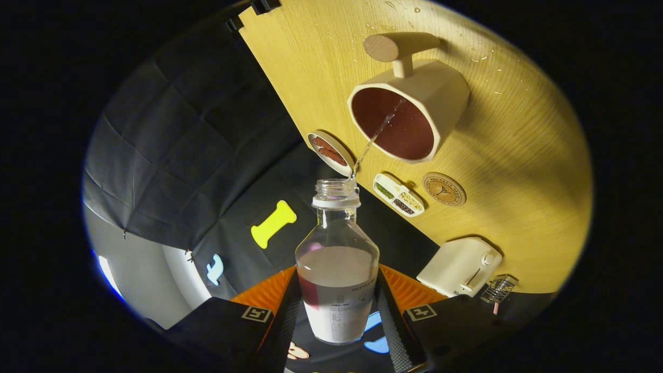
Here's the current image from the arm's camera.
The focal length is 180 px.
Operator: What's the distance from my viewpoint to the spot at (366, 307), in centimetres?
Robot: 10.4
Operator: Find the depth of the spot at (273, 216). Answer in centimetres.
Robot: 87.9
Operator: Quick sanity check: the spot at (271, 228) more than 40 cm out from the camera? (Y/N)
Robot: Y
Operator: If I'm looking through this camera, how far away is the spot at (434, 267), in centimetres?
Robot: 35.1
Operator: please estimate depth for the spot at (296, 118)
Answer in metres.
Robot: 0.571
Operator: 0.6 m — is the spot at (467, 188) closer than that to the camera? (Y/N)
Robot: Y
